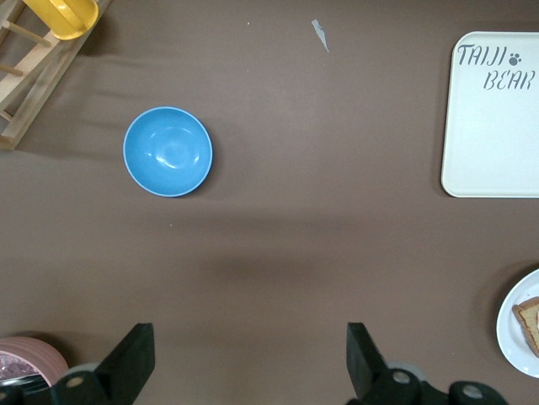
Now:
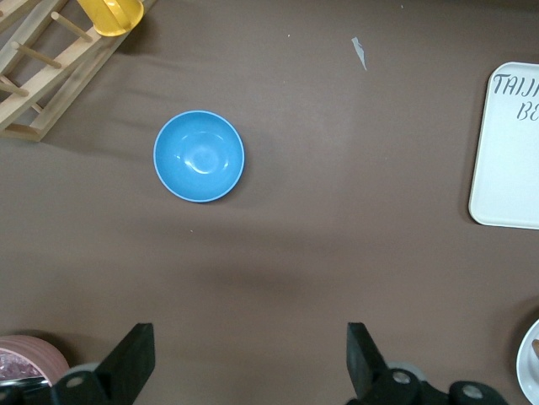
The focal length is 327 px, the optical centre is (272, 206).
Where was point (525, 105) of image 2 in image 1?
[491, 74]
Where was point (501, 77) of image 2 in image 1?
[465, 47]
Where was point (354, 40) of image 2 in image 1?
[314, 22]
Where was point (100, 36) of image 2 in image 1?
[58, 40]
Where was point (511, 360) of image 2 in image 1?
[492, 325]
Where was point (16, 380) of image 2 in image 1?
[17, 379]
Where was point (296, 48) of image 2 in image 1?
[257, 35]
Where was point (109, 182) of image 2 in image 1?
[86, 184]
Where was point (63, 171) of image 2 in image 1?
[40, 177]
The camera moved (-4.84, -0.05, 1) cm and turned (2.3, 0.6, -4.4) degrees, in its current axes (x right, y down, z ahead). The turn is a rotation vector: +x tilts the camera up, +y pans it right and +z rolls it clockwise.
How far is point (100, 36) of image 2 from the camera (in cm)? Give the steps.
Match in image 1: (58, 40)
Lens distortion: small
With the camera's turn undone = (58, 40) rotated by (-2.3, -0.6, 4.4) degrees = (70, 39)
Disparity in x = 70 - 100 = -30 px
Pixels from centre = 70 - 272 = -202 px
Depth = (focal length × move right - pixels from centre × move ahead) / disparity = (327 × (-4.84) - (-202) × 1) / (-30) = (-1582.68 - (-202)) / (-30) = -1380.68 / (-30) = 46.0 cm
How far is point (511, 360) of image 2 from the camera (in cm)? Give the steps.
Match in image 1: (492, 325)
Lens distortion: small
With the camera's turn undone = (492, 325) rotated by (-2.3, -0.6, 4.4) degrees = (480, 356)
Disparity in x = 480 - 511 = -31 px
Pixels from centre = 480 - 272 = 208 px
Depth = (focal length × move right - pixels from centre × move ahead) / disparity = (327 × (-4.84) - 208 × 1) / (-31) = (-1582.68 - 208) / (-31) = -1790.68 / (-31) = 57.8 cm
